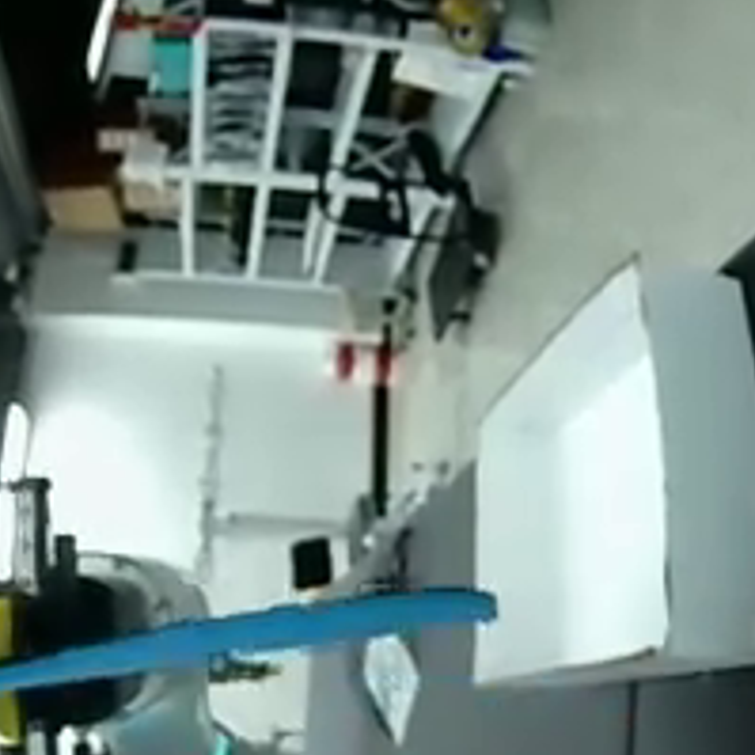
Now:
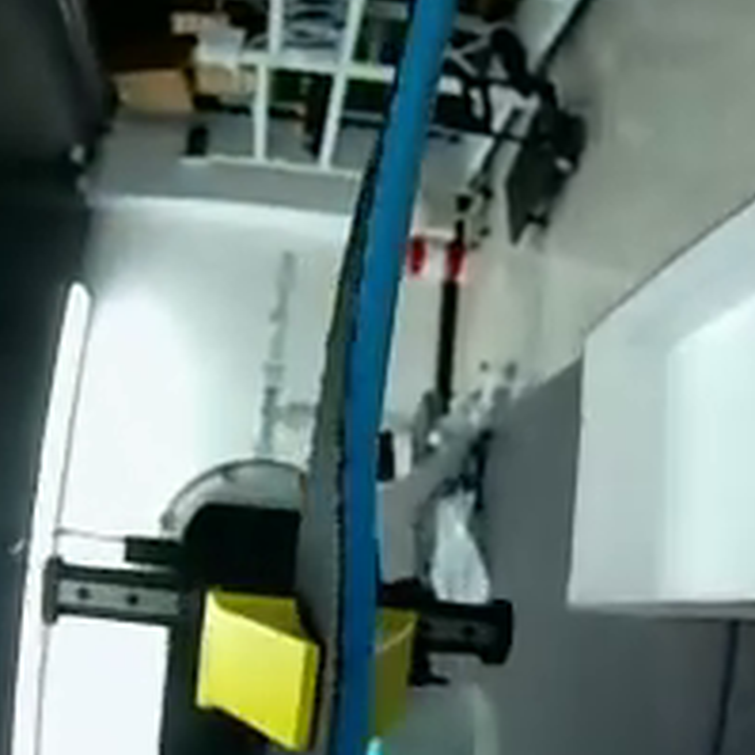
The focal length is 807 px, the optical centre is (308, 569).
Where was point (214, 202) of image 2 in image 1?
[145, 319]
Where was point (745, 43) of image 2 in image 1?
[646, 124]
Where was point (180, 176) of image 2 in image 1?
[111, 293]
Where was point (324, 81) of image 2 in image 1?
[247, 192]
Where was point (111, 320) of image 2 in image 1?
[49, 439]
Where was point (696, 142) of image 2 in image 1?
[604, 226]
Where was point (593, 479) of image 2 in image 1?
[492, 562]
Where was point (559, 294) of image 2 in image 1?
[481, 388]
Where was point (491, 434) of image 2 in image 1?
[410, 531]
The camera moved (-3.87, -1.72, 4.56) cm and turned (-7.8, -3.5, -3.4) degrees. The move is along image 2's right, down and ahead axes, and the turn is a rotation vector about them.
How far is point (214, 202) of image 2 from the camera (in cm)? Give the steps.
Same point in image 1: (145, 319)
Lens distortion: too large to triangulate
Estimated depth ≈ 483.9 cm
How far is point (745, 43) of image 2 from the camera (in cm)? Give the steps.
Same point in image 1: (646, 124)
Lens distortion: too large to triangulate
Estimated depth ≈ 168.9 cm
